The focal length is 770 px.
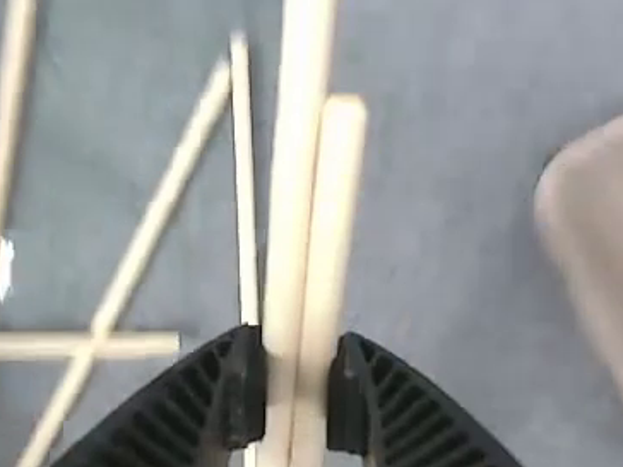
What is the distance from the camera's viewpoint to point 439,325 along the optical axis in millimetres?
264

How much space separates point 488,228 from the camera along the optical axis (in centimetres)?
26.1

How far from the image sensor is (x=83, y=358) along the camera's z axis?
0.260 metres

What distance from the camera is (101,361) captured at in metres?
0.263

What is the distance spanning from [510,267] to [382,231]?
0.046m

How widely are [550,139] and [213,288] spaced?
4.90 inches

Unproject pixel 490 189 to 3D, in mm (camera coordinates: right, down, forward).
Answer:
(61, -15, 259)

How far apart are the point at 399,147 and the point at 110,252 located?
0.335 ft

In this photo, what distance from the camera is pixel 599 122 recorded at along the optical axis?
0.257 meters

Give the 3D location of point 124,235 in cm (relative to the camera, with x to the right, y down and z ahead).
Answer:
(-6.2, 0.1, 25.9)

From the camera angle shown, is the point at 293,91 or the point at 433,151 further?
the point at 433,151

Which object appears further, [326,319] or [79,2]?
[79,2]

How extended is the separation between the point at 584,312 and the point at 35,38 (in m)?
0.203

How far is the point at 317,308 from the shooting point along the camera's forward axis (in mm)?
124

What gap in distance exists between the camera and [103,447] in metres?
0.100

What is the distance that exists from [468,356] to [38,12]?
0.181 m

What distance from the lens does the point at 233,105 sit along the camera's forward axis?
252 millimetres

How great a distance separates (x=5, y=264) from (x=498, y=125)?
0.169m

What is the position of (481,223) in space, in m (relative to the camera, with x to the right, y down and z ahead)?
(0.058, -0.004, 0.260)

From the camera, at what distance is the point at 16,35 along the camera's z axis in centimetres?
25.1

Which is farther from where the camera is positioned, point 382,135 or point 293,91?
point 382,135
